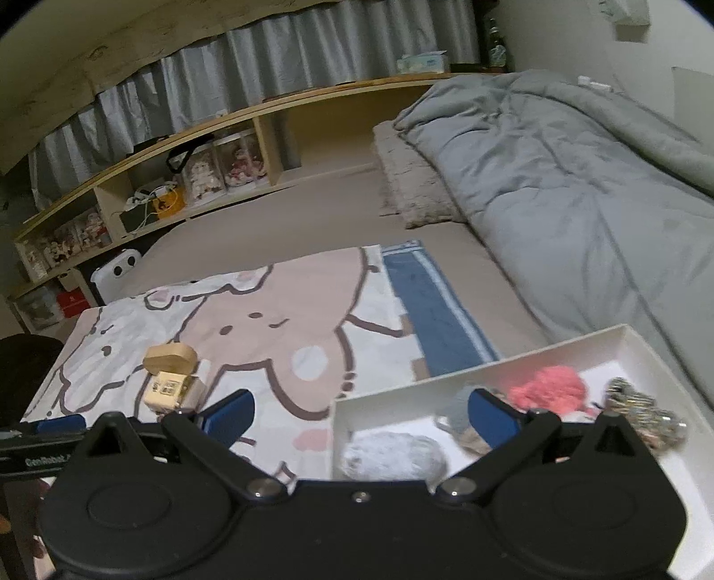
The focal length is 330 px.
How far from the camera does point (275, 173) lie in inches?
41.52

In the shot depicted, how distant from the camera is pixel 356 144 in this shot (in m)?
1.195

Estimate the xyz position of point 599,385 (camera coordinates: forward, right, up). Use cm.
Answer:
(27.3, 24.3, -7.9)

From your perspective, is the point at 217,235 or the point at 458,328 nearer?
the point at 458,328

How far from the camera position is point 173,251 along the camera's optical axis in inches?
32.35

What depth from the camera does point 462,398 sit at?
26.3 cm

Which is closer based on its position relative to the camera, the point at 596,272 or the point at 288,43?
the point at 596,272

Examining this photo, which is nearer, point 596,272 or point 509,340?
point 596,272

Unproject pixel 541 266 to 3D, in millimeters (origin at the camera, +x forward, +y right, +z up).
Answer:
(394, 235, 57)

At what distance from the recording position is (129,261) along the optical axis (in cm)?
100.4

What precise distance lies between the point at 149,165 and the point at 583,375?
159.5cm

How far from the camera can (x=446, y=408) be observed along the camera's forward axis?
0.978 ft

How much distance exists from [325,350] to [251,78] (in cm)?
122.5

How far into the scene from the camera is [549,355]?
281 millimetres

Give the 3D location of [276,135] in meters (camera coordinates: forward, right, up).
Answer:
(1.154, -0.349, 0.687)

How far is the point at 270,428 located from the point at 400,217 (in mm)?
586

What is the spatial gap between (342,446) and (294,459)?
67mm

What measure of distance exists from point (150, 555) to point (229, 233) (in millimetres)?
913

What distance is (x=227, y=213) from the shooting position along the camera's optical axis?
0.973m

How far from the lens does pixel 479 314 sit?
1.431ft

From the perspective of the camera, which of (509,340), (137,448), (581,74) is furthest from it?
(581,74)

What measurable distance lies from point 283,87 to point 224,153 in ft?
1.212

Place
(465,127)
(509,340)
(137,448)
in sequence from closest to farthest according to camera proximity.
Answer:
(137,448), (509,340), (465,127)
